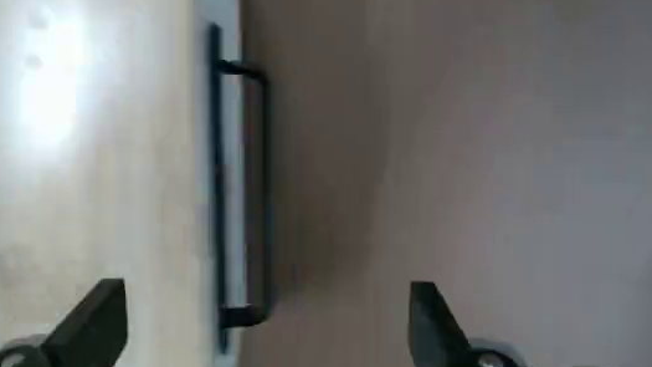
Measure the sideways offset of the black bar handle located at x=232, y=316 from the jaws. left 3.3cm
Which way, up or down in the wrist camera picture, should the jaws move so they point straight at the black bar handle? down
find the forward offset of the black bar handle from the fingertips along the gripper's pointing direction 13.0cm
